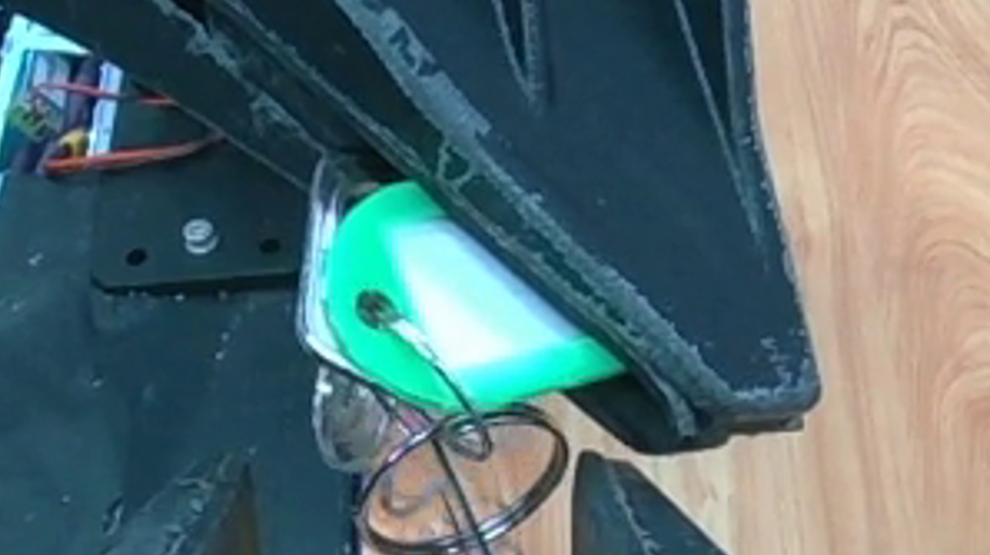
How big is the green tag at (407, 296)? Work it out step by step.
Actual size ≈ 2.4 cm
Edges: (335, 233), (526, 399)
Apparent size = √((526 - 335)² + (399 - 233)²) = 253 px
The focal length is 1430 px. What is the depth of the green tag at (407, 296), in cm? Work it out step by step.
Distance = focal length × actual size / apparent size = 1430 × 2.4 / 253 = 13.6 cm
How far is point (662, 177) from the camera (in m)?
0.13
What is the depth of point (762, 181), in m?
0.14
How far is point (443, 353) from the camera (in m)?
0.13
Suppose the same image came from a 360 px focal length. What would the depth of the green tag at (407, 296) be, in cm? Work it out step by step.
Distance = focal length × actual size / apparent size = 360 × 2.4 / 253 = 3.4 cm
